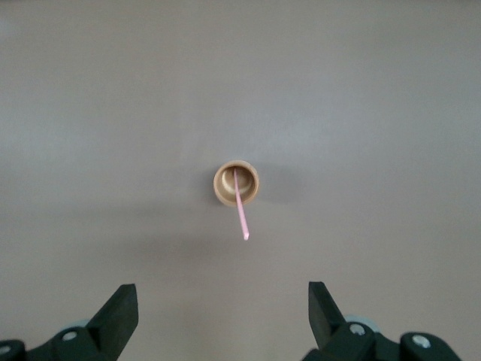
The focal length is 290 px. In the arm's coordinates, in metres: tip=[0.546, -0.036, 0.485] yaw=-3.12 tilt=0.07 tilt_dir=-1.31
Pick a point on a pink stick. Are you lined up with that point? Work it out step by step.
Pink stick: pixel (240, 205)
Spot straight below the gripper: (237, 203)
Error right in the image ≈ 0.005 m
Error up in the image ≈ -0.003 m
Image right, in the arm's axes = (cos(yaw), sin(yaw)) = (cos(-3.12), sin(-3.12)) = (-1.000, -0.022)
Image up, in the arm's axes = (-sin(yaw), cos(yaw)) = (0.022, -1.000)
Move = error right × image right + error up × image up = 0.005 × (-1.000, -0.022) + (-0.003) × (0.022, -1.000) = (-0.005, 0.003) m
Target = tip + move = (0.546, -0.036) + (-0.005, 0.003) = (0.541, -0.033) m
Length of the move = √((-0.005)² + 0.003²) = 0.006 m
Lined up (within 0.02 m)? 0.006 < 0.02, so yes
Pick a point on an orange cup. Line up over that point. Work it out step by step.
Orange cup: pixel (237, 183)
Spot straight below the gripper: (237, 203)
Error right in the image ≈ -0.002 m
Error up in the image ≈ 0.036 m
Image right, in the arm's axes = (cos(yaw), sin(yaw)) = (cos(-3.12), sin(-3.12)) = (-1.000, -0.022)
Image up, in the arm's axes = (-sin(yaw), cos(yaw)) = (0.022, -1.000)
Move = error right × image right + error up × image up = -0.002 × (-1.000, -0.022) + 0.036 × (0.022, -1.000) = (0.003, -0.036) m
Target = tip + move = (0.546, -0.036) + (0.003, -0.036) = (0.549, -0.072) m
Length of the move = √(0.003² + (-0.036)²) = 0.036 m
Lined up to begin with (within 0.02 m)? 0.036 ≥ 0.02, so no
